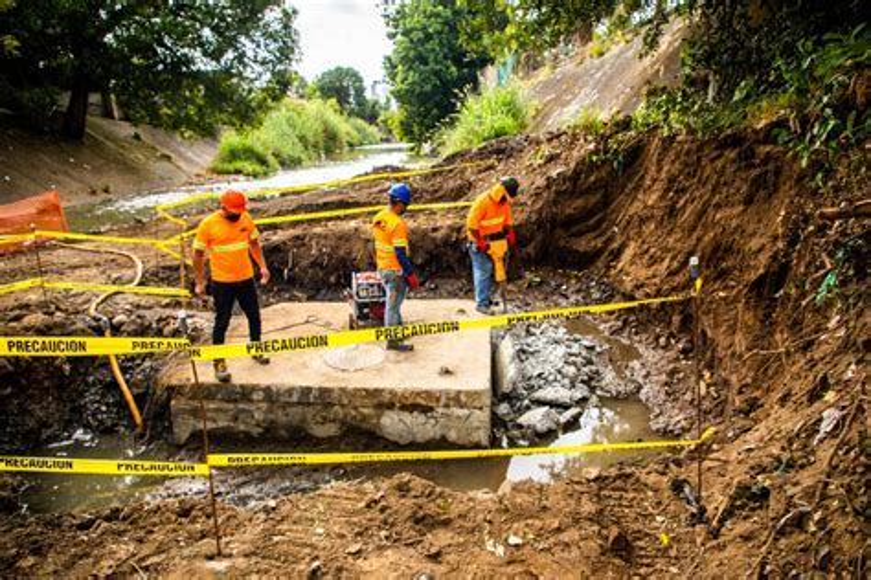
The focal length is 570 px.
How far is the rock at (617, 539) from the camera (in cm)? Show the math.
Edge pixels: (618, 526), (619, 555)
Real size ≈ 18.4 cm
Apparent size = √((619 − 618)² + (555 − 526)²) = 29 px
Distance = focal length × real size / apparent size = 570 × 18.4 / 29 = 361.7 cm
